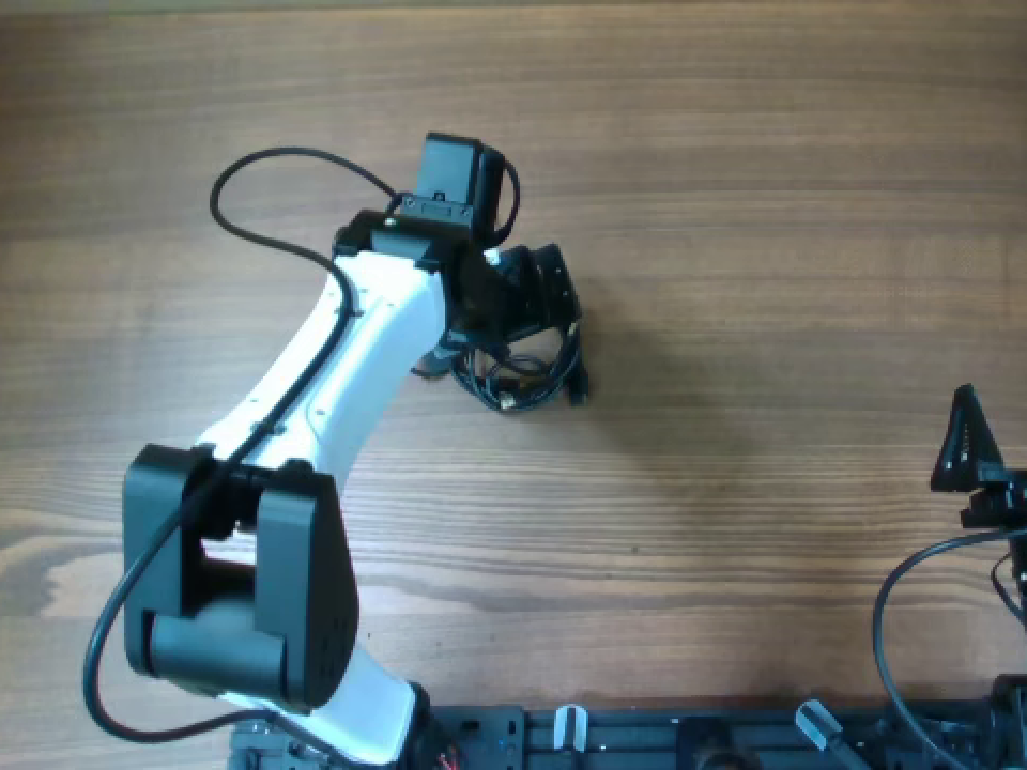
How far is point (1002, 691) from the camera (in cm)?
72.1
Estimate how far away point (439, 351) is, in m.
0.784
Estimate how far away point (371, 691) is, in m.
0.620
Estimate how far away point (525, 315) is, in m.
0.775
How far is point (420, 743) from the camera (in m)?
0.695
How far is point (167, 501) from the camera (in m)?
0.436
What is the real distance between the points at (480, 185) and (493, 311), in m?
0.097
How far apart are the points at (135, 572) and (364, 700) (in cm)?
20.5
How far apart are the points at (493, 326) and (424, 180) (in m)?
0.132
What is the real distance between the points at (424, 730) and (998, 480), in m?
0.444
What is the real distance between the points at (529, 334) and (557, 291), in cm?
4.3
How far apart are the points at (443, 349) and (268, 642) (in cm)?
36.3
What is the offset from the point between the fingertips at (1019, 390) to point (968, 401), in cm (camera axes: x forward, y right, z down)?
-2.8, -4.8, 0.8
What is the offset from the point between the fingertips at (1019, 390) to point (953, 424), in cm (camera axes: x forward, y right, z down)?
-1.4, -5.5, 2.6
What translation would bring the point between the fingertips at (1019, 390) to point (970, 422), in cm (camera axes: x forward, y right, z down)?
-3.9, -5.0, 2.3
